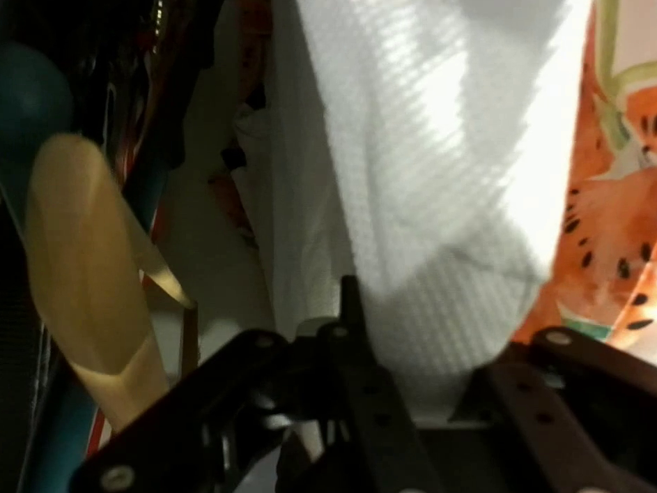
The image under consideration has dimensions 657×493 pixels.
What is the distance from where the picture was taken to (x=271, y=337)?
12.1 centimetres

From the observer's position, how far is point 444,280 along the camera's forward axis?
0.351 ft

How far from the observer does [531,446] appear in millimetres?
81

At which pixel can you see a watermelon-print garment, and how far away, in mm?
(624,261), 182 mm

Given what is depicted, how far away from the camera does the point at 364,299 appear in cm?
11.9

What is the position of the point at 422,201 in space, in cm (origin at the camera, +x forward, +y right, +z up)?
(10.4, 1.8, 0.9)

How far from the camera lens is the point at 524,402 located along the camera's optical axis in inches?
3.74

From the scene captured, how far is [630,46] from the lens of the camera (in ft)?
0.57

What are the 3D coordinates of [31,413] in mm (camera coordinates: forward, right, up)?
(234, -142, -80)

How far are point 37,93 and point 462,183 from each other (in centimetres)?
10.5

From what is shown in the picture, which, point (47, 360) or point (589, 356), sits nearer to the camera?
point (589, 356)

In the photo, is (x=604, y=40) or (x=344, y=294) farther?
(x=604, y=40)

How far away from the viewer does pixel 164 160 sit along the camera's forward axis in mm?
297

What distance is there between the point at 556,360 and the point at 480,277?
3.2cm

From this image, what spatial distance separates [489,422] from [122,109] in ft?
1.33

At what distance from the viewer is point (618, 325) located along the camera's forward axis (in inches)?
7.33

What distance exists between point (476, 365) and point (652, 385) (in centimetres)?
3.4

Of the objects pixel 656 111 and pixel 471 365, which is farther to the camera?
pixel 656 111
